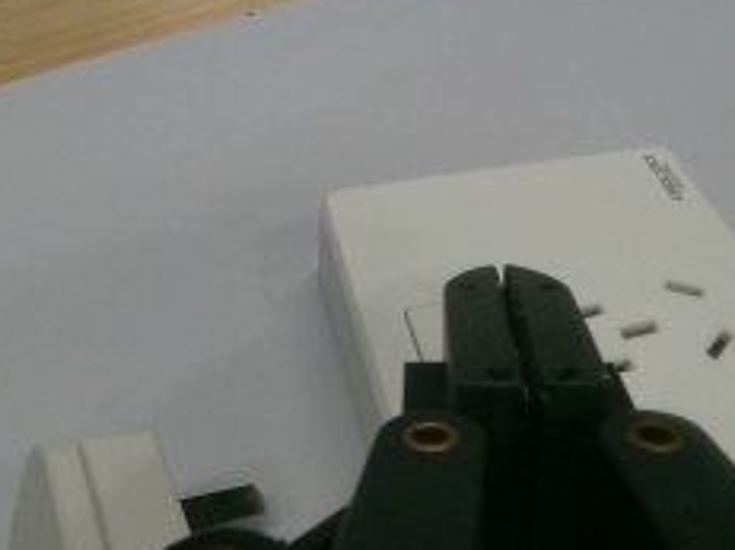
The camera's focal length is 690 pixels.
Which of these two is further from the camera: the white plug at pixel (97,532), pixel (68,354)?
pixel (68,354)
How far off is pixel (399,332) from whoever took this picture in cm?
12.6
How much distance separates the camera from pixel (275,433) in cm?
13.9
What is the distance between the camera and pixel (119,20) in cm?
26.1
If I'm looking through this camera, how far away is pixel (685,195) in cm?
15.1
